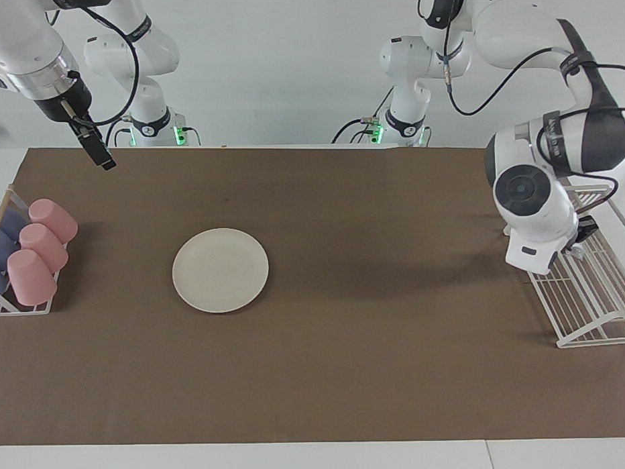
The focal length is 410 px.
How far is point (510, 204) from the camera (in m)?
0.57
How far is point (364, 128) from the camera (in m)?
1.45
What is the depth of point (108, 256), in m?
1.02
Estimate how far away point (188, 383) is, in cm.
84.5
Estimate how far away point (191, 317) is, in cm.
92.8
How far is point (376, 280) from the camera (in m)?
0.99
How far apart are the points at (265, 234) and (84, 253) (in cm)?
45.2
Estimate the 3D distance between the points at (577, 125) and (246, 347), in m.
0.71
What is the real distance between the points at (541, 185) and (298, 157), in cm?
75.9
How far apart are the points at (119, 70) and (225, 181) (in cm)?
40.8
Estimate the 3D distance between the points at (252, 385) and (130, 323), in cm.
30.6
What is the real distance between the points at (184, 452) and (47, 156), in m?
0.92
